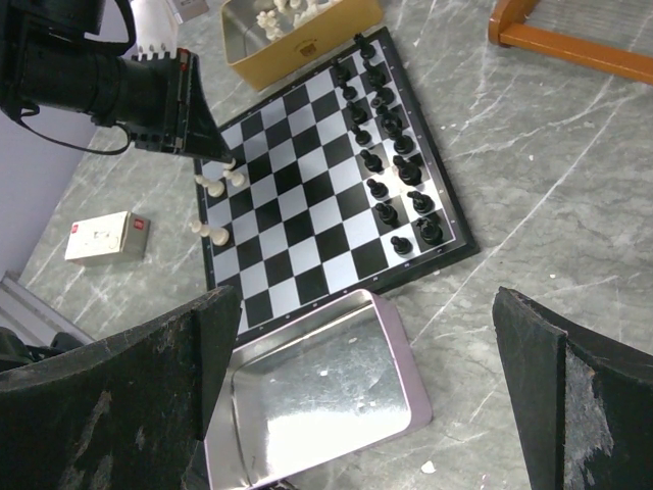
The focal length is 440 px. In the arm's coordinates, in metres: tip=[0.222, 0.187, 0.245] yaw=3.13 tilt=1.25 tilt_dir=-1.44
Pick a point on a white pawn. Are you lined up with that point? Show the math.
White pawn: at (213, 186)
Going straight down, the gripper lands at: (494, 360)
Offset right in the image: about -0.296 m
Offset up in the image: about 0.202 m
Image right, in the arm's axes = (cos(yaw), sin(yaw)) = (cos(3.13), sin(3.13)) = (-1.000, 0.012)
Image up, in the arm's axes = (-sin(yaw), cos(yaw)) = (-0.012, -1.000)
Move = offset right * image right + offset up * image up = -0.296 * (-1.000, 0.012) + 0.202 * (-0.012, -1.000) = (0.294, -0.206) m
New position = tip + move = (0.222, 0.187) + (0.294, -0.206) = (0.516, -0.019) m
Length of the move = sqrt(0.294^2 + (-0.206)^2) = 0.359 m
Lined up (within 0.02 m)? 0.359 >= 0.02, so no
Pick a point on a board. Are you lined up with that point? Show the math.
Board: at (306, 252)
Going straight down, the gripper lands at: (494, 360)
Offset right in the image: about -0.171 m
Offset up in the image: about 0.108 m
Image right, in the arm's axes = (cos(yaw), sin(yaw)) = (cos(3.13), sin(3.13)) = (-1.000, 0.012)
Image up, in the arm's axes = (-sin(yaw), cos(yaw)) = (-0.012, -1.000)
Move = offset right * image right + offset up * image up = -0.171 * (-1.000, 0.012) + 0.108 * (-0.012, -1.000) = (0.170, -0.110) m
New position = tip + move = (0.222, 0.187) + (0.170, -0.110) = (0.392, 0.077) m
Length of the move = sqrt(0.170^2 + (-0.110)^2) = 0.202 m
Lined up (within 0.02 m)? 0.202 >= 0.02, so no
